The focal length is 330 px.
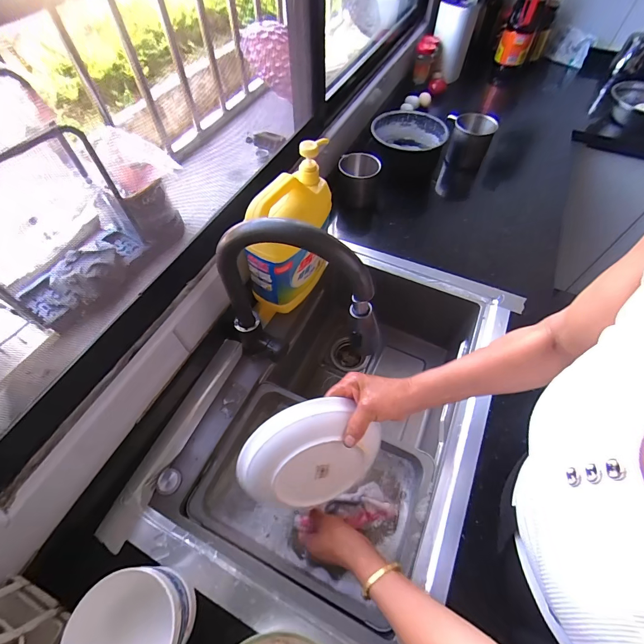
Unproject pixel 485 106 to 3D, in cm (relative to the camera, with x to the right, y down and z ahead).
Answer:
(68.5, -90.2, 138.6)

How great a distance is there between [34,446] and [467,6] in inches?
64.67

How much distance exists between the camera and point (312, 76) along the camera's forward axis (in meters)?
0.74

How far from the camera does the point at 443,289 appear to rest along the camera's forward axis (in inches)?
29.85

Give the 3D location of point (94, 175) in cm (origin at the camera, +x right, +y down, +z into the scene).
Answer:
(-35.8, -23.0, 52.0)

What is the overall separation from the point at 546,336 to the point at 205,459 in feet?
1.79

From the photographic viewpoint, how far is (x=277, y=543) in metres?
0.54

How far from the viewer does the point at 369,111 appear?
1.09 m

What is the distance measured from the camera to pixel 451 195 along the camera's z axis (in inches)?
43.04

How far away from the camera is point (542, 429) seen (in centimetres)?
29.5

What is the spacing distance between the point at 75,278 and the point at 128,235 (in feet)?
0.43

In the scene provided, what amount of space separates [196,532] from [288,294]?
41.7 cm

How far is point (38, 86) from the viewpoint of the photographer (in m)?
0.48

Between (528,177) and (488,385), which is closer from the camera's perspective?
(488,385)

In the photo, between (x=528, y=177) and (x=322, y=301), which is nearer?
(x=322, y=301)

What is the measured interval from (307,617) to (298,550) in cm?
9.4

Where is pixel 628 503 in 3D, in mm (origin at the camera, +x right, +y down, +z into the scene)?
(184, 109, 199)

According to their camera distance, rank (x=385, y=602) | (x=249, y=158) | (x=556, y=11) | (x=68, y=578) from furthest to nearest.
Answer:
1. (x=556, y=11)
2. (x=249, y=158)
3. (x=68, y=578)
4. (x=385, y=602)

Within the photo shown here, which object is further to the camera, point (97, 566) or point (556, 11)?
point (556, 11)

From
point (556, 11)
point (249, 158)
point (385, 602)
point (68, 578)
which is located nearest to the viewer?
point (385, 602)

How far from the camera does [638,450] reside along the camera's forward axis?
20.3cm

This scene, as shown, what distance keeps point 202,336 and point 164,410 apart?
15.3 cm

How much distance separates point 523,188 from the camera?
156.5 cm
